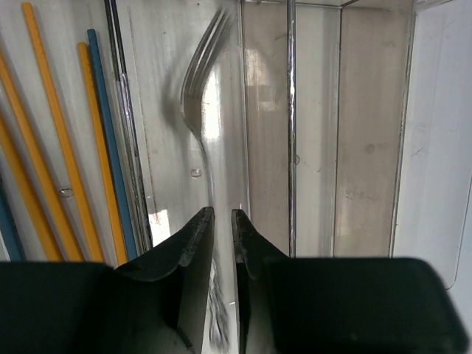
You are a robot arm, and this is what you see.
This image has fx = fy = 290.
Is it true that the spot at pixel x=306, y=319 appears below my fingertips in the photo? Yes.
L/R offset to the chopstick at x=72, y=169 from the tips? My estimate is 3.4 inches to the left.
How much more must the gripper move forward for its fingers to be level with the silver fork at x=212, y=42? I'd say 3.9 inches.
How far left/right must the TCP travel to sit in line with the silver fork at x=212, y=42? 0.3 inches to the left, more or less.
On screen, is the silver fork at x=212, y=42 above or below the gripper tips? In the 2D image, the silver fork at x=212, y=42 is above the gripper tips.
